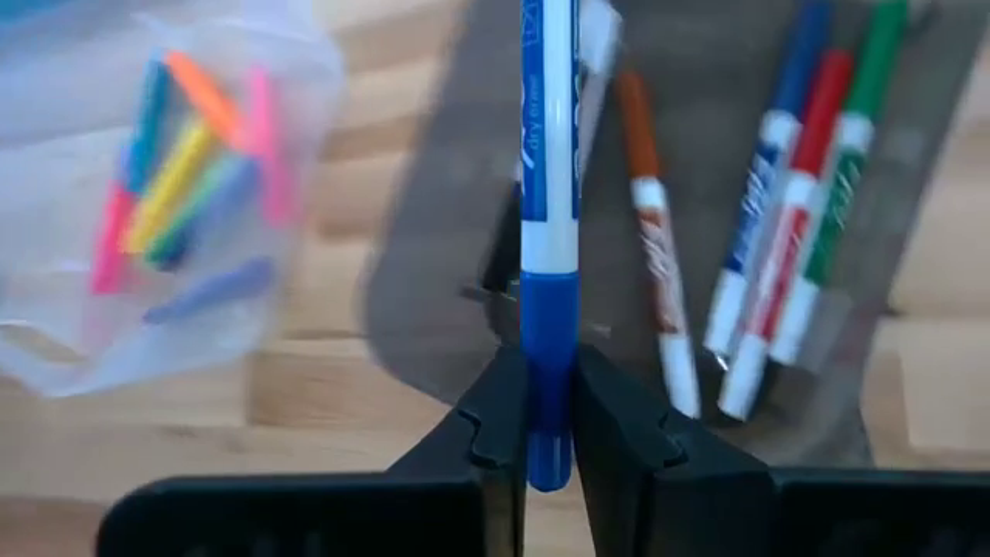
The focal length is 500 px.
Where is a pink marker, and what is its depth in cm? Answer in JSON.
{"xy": [266, 141], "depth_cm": 26.8}
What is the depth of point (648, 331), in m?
0.200
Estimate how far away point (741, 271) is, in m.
0.184
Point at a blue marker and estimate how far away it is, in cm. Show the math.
Pixel: (551, 192)
Endpoints: (522, 246), (577, 246)
Span in pixels = 577 - 522 = 55 px
Actual span ≈ 1.0 cm
Depth = focal length · actual span / span in pixels = 500 · 1.0 / 55 = 9.1 cm
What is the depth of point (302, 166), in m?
0.265
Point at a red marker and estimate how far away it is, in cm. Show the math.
Pixel: (802, 191)
Endpoints: (736, 416), (846, 52)
Span in pixels = √((846 - 736)² + (416 - 52)²) = 380 px
Actual span ≈ 13.8 cm
Depth = focal length · actual span / span in pixels = 500 · 13.8 / 380 = 18.2 cm
